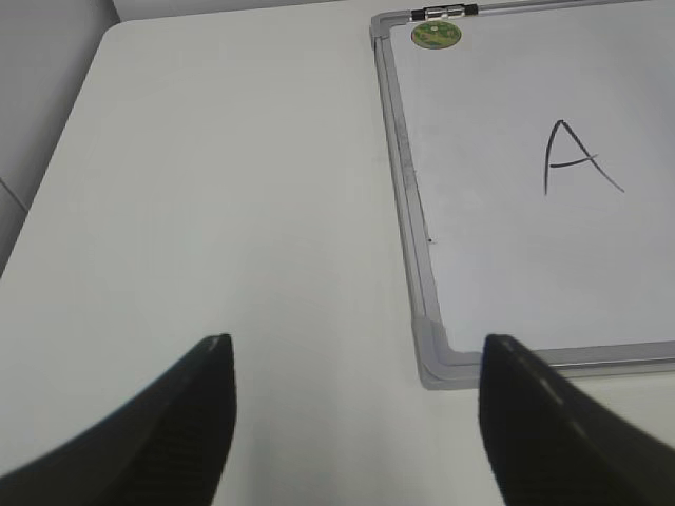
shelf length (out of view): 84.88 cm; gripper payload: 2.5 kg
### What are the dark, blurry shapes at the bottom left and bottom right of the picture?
They are the fingers of the gripper.

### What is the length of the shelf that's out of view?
84.88 cm

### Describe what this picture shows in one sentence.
A small whiteboard with a grey frame and a handwritten letter A lies on a pale table, with two dark, blurry gripper fingers at the bottom of the view.

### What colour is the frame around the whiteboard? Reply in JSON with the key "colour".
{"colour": "grey"}

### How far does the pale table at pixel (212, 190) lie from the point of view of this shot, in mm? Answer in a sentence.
The camera sees the pale table at pixel (212, 190) at a depth of 471 millimetres.

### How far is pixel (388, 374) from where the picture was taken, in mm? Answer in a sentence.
In this image, the depth of pixel (388, 374) is roughly 352 millimetres.

